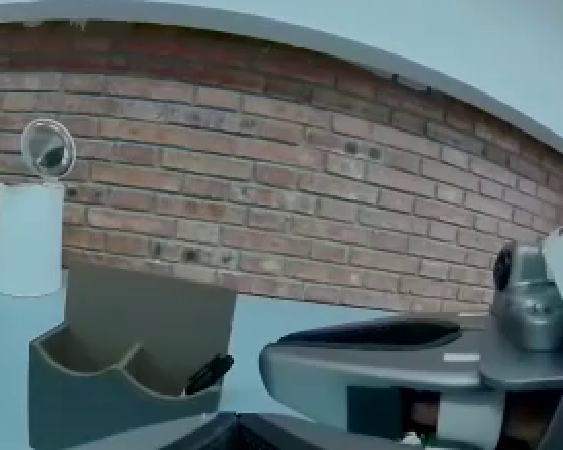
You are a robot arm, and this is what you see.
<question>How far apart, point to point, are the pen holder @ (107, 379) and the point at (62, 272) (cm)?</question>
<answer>60.8 cm</answer>
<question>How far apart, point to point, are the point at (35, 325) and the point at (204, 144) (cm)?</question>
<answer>54.5 cm</answer>
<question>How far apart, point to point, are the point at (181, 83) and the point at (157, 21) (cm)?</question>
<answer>16.4 cm</answer>
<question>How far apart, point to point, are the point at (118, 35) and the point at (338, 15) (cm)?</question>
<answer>53.5 cm</answer>
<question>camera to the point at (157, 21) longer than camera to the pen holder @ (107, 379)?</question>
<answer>yes</answer>
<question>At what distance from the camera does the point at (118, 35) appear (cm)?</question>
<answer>67.6 cm</answer>
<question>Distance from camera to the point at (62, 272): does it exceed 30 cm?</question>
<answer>yes</answer>
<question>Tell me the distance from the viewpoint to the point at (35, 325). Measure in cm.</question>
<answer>36.2 cm</answer>
